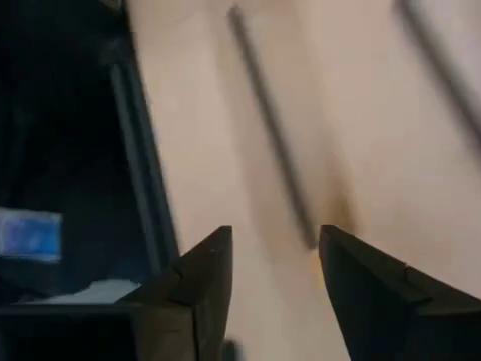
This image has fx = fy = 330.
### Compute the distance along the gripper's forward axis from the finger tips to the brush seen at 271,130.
Around 70 millimeters to go.

